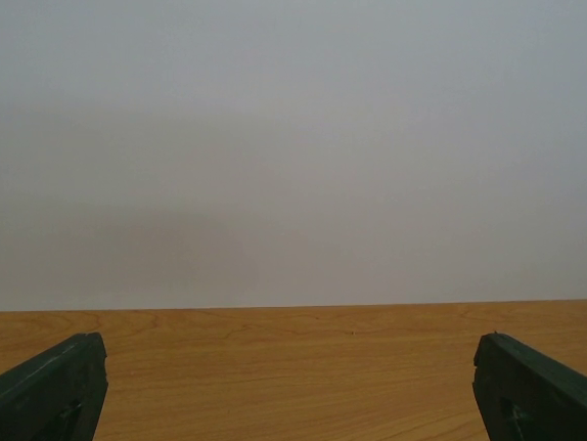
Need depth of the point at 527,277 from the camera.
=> 59.6 cm
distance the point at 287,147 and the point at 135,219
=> 17.2 cm
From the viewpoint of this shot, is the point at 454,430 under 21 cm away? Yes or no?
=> No
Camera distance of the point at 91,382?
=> 8.8 cm
